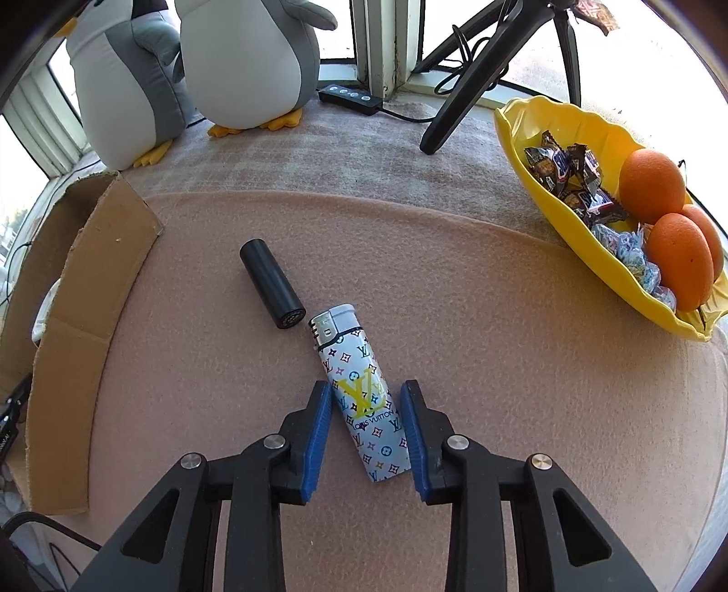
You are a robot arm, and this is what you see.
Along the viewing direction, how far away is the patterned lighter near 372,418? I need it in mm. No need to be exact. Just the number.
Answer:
113
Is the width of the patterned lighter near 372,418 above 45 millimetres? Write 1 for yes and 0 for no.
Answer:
0
